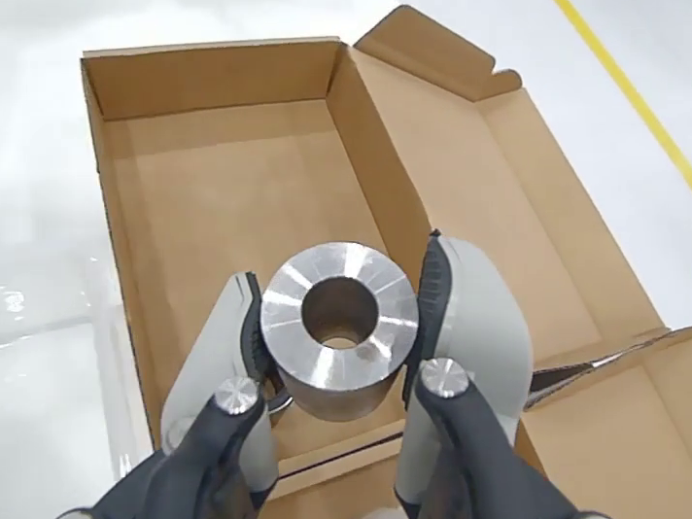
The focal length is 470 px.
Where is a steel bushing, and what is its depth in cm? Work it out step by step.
Location: (334, 361)
Edges: (275, 361), (414, 294)
Span in pixels = √((414 − 275)² + (361 − 294)²) = 154 px
Real span ≈ 3.7 cm
Depth = focal length × real span / span in pixels = 470 × 3.7 / 154 = 11.3 cm
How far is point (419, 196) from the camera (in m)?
0.352
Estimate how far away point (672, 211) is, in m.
1.510
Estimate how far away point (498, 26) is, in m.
1.687
